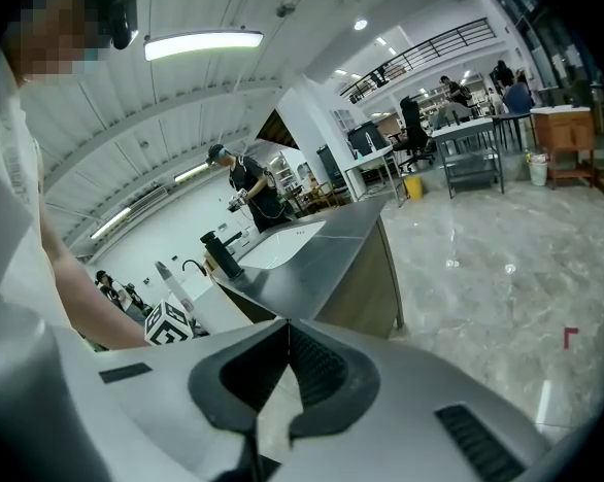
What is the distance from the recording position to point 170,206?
129.43 inches

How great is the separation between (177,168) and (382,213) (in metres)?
4.231

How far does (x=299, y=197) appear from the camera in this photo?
3424 mm

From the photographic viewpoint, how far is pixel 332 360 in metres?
0.073

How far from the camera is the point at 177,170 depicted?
112.02 inches

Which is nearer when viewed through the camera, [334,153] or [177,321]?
[177,321]

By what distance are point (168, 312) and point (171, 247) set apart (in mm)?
4464

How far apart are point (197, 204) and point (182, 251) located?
1341mm

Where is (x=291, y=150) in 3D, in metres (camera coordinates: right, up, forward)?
(-0.317, 2.852, 4.523)

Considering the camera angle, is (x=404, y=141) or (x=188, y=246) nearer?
(x=404, y=141)

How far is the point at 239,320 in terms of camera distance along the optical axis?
1.392 metres

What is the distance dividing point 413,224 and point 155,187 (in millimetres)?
5053

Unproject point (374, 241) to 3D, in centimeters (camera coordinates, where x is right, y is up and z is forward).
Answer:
(23.8, -0.2, 48.9)

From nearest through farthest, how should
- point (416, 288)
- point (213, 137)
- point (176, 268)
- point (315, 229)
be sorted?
point (315, 229), point (416, 288), point (213, 137), point (176, 268)

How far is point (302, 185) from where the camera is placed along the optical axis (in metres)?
3.026

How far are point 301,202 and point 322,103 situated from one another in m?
1.994

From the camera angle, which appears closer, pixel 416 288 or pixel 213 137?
pixel 416 288

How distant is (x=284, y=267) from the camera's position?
0.392 m

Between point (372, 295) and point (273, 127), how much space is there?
4376 millimetres

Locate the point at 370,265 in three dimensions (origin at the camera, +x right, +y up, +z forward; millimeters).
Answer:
(207, -73, 451)

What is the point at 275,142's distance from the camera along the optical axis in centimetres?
404.3

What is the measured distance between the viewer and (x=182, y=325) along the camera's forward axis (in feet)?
0.691

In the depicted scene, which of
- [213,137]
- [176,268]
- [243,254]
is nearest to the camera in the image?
[243,254]
